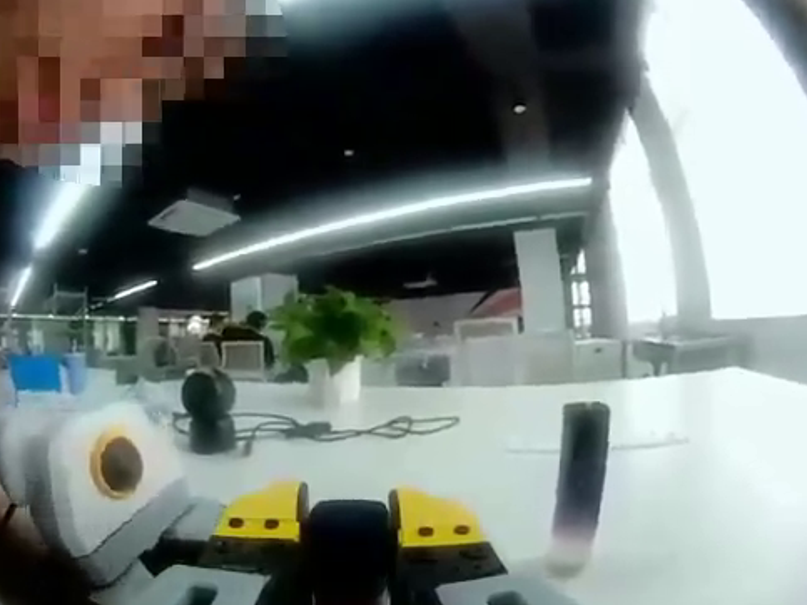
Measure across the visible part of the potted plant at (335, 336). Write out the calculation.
Physical size ≈ 24.0 cm
Opposite edges: (303, 365), (374, 301)
Size in the image = √((374 − 303)² + (365 − 301)²) = 96 px
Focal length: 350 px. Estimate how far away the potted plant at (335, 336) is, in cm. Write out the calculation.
Depth = focal length × physical size ÷ size in the image = 350 × 24.0 ÷ 96 = 87.5 cm
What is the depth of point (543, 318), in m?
4.381
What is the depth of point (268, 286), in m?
4.860
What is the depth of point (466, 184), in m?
3.458
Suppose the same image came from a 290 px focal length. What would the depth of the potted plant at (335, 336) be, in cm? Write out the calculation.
Depth = focal length × physical size ÷ size in the image = 290 × 24.0 ÷ 96 = 72.5 cm
